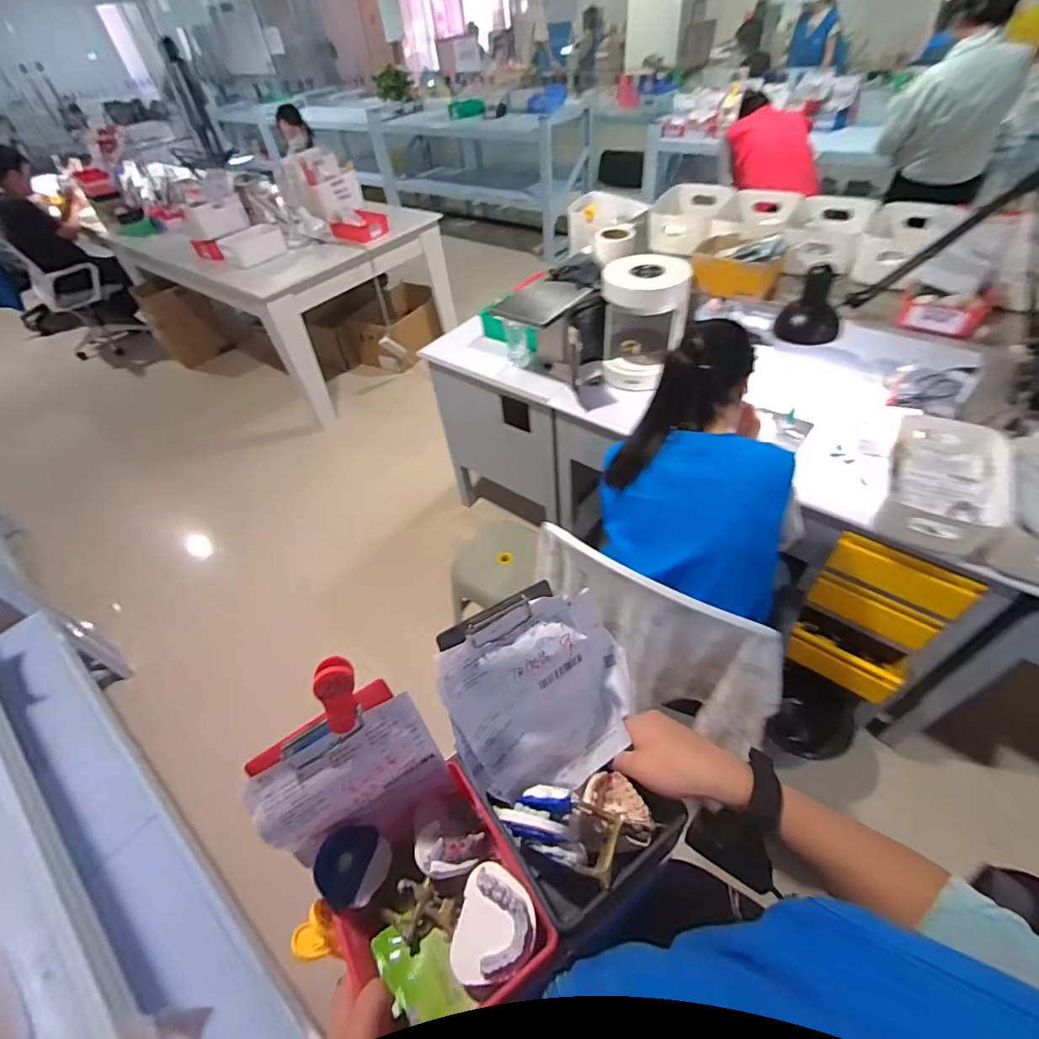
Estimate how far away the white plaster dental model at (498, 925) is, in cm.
41.5
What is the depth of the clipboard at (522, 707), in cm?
47.8
